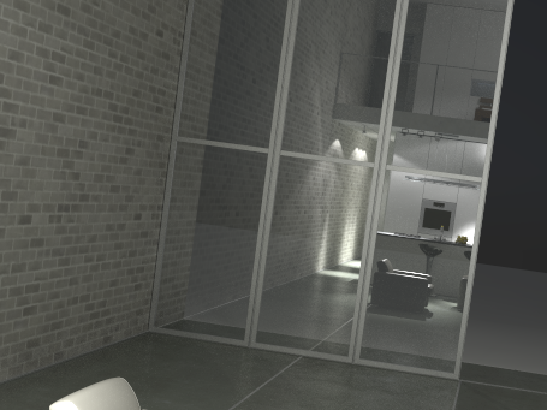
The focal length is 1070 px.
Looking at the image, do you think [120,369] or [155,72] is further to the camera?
[155,72]

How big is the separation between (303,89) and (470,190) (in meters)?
1.96

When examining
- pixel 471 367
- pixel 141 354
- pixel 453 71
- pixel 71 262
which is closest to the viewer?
pixel 71 262

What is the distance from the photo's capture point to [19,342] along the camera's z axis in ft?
26.9

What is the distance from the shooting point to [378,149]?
34.9 ft

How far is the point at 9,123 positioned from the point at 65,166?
1065 millimetres

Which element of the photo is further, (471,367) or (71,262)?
(471,367)

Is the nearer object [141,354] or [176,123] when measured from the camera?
[141,354]

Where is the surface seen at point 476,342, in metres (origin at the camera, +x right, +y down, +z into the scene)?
(2.62, 1.77, 13.54)

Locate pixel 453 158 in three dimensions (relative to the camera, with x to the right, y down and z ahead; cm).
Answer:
(178, -47, 1048)

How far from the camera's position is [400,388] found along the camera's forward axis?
962 centimetres

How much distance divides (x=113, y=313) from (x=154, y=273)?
3.63ft

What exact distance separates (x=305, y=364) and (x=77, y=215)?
9.01ft

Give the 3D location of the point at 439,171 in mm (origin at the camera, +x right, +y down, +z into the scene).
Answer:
(1645, -336, 10515)

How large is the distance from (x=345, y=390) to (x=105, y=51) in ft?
11.6

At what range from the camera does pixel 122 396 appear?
503cm

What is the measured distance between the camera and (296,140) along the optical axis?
426 inches

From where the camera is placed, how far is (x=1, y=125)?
7511 millimetres

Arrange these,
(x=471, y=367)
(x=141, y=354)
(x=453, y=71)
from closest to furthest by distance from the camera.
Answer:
(x=141, y=354)
(x=453, y=71)
(x=471, y=367)

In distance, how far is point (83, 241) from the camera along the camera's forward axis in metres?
9.17

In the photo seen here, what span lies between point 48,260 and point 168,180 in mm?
2733

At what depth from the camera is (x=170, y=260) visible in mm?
11099

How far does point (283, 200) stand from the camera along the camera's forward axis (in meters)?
10.9
